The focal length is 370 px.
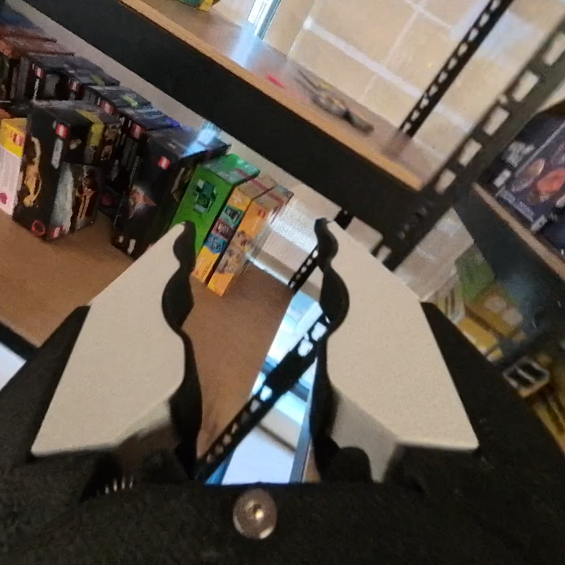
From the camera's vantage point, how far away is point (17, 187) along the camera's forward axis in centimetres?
69.1

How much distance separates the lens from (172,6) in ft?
1.447

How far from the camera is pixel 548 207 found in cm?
55.3

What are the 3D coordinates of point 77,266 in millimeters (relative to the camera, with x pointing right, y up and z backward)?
(-428, 35, -741)

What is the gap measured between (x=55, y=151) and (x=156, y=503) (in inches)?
29.64

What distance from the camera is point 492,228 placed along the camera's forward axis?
0.587 m

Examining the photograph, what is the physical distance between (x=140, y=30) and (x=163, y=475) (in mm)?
414

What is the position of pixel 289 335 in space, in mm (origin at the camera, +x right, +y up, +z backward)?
(15, -153, -1130)

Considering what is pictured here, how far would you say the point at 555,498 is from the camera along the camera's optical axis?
0.060 meters

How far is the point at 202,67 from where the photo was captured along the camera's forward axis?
343mm

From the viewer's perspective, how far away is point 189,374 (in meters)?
0.075

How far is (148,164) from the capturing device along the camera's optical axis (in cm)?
71.9

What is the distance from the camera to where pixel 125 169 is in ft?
2.731

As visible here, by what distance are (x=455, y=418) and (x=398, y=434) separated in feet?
0.038

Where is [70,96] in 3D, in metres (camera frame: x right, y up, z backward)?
(-0.487, 0.427, -0.788)

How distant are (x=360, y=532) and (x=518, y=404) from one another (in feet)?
0.135
